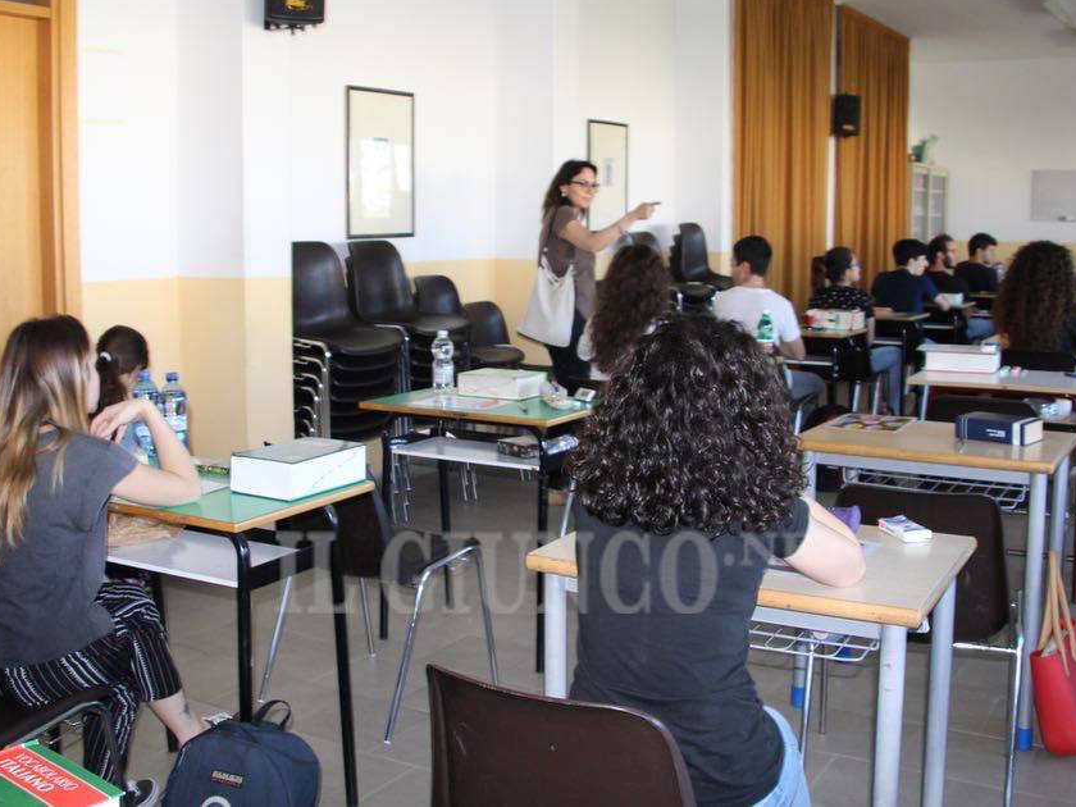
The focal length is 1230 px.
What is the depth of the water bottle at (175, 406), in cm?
364.9
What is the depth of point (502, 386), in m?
4.246
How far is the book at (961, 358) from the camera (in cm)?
478.1
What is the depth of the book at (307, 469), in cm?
276.8
